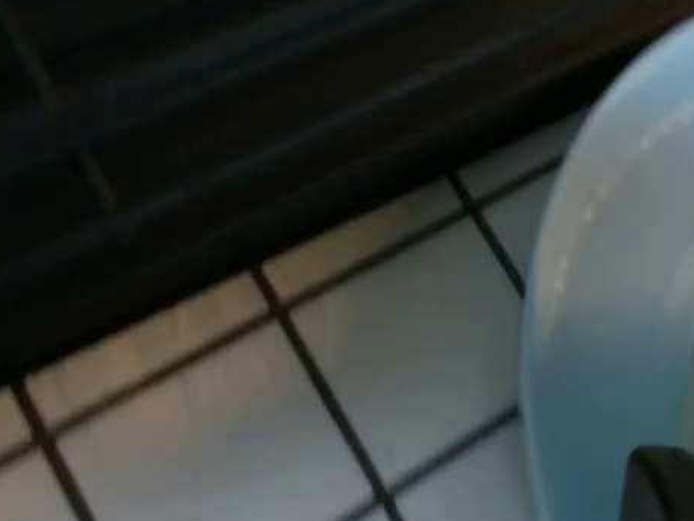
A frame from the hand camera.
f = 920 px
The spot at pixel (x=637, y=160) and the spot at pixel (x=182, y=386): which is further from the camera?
spot at pixel (x=637, y=160)
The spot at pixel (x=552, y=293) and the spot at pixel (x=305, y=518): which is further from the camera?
spot at pixel (x=552, y=293)
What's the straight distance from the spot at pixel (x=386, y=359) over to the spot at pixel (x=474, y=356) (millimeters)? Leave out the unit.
19
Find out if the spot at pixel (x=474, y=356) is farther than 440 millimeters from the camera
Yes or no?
No.
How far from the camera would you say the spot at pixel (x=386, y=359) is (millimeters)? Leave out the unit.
186
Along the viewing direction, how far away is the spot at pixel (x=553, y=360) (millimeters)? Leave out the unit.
189
